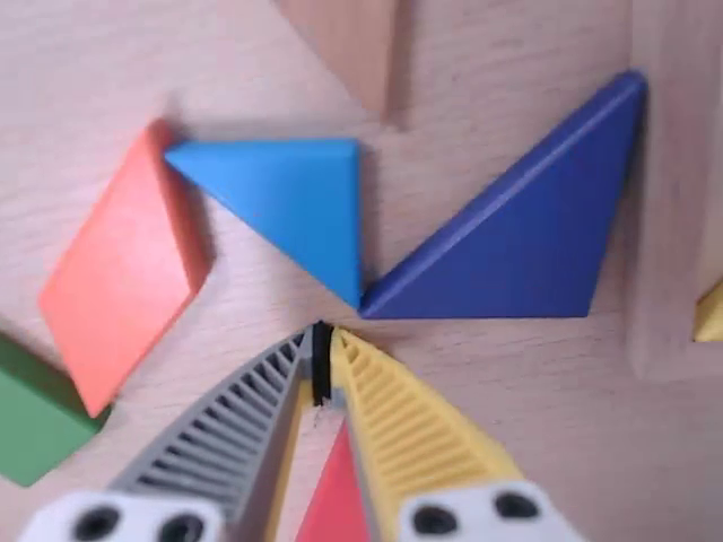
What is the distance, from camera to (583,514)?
0.497ft

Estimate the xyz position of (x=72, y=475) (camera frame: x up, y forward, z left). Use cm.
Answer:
(-6.0, 14.5, 7.8)

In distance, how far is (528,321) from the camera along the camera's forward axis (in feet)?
0.361

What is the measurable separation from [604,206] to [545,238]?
0.011 m

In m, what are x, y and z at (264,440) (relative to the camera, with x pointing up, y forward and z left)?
(-0.030, 0.087, 0.014)

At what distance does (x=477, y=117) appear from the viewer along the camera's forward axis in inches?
3.46

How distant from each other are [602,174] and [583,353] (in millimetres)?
45

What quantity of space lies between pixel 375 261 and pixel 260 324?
0.031 m

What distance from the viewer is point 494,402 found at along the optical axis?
0.124 meters

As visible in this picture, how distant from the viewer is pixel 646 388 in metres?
0.122

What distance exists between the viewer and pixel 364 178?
9.8 cm

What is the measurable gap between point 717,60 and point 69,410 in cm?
14.8

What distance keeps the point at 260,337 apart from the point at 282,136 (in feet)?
0.160

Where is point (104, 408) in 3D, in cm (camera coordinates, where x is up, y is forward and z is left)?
(-3.6, 13.0, 6.1)

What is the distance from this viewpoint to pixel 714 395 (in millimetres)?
124

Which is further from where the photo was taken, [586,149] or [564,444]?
[564,444]

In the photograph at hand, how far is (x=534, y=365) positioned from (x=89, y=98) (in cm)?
10.5

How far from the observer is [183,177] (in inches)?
3.92

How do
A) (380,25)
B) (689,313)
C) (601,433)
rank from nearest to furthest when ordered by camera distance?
(380,25), (689,313), (601,433)

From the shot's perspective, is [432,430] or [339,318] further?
[339,318]

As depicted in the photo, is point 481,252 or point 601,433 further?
point 601,433

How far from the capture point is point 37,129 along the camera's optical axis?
9.3 cm

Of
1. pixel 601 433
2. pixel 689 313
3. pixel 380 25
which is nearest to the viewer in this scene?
pixel 380 25
